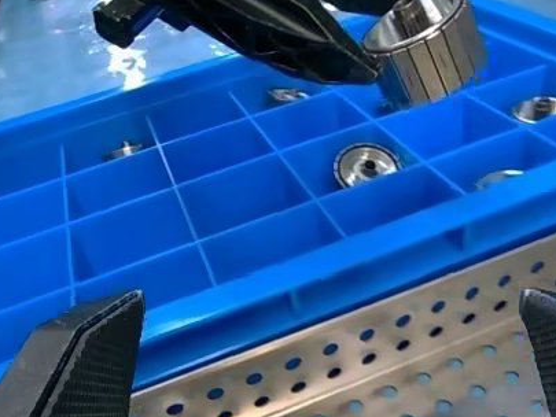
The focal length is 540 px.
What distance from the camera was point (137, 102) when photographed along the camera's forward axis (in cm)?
33.8

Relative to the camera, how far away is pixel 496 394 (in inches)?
7.69

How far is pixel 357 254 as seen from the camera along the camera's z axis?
185 mm

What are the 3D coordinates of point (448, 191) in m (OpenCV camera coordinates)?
(0.073, -0.007, 0.235)

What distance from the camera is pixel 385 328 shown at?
0.20 m

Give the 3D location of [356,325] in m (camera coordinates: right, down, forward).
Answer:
(0.027, 0.042, 0.189)

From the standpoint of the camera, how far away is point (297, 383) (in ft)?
0.66

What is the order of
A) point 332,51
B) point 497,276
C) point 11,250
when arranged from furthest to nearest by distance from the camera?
point 11,250
point 497,276
point 332,51

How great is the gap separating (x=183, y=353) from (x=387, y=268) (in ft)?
0.26

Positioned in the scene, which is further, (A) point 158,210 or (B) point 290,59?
(A) point 158,210

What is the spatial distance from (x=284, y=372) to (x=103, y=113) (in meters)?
0.22

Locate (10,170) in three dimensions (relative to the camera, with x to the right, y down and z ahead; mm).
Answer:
(-163, -23, 326)

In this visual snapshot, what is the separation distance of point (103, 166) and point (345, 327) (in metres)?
0.17

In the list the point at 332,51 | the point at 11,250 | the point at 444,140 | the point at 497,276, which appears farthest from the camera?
the point at 444,140

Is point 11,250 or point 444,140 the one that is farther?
point 444,140

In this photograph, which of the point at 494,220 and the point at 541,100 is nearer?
the point at 494,220

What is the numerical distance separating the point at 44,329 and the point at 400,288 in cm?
14.5

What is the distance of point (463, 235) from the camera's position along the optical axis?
0.20 metres

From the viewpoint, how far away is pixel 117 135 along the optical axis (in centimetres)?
34.1

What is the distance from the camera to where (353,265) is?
181 millimetres

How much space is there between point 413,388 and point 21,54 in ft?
1.99

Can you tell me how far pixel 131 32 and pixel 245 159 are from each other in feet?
0.46

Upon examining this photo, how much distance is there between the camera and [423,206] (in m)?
0.25
